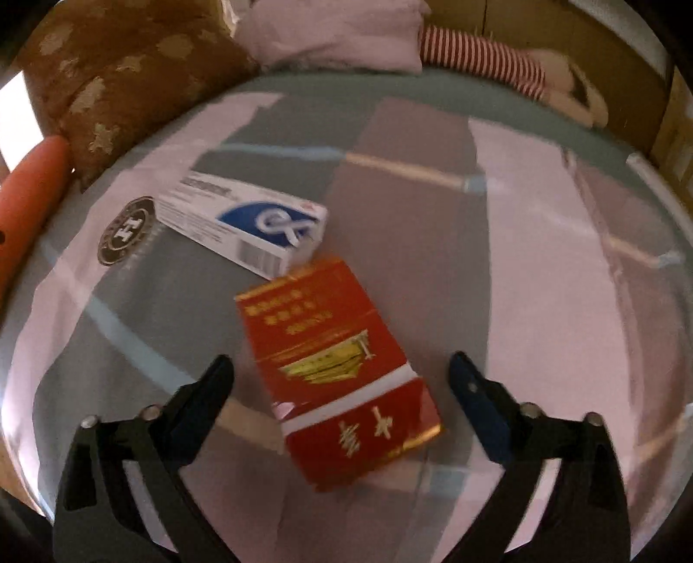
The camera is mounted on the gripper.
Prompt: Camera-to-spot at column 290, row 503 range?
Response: approximately 3.3 inches

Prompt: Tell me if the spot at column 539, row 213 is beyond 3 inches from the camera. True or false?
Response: true

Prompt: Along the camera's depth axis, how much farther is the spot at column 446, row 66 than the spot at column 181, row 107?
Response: approximately 7.7 inches

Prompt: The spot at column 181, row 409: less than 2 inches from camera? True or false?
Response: false

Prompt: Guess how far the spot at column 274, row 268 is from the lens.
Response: approximately 5.6 inches

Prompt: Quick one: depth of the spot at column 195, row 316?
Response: approximately 5.3 inches

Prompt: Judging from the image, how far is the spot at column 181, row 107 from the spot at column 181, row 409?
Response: approximately 19.5 inches

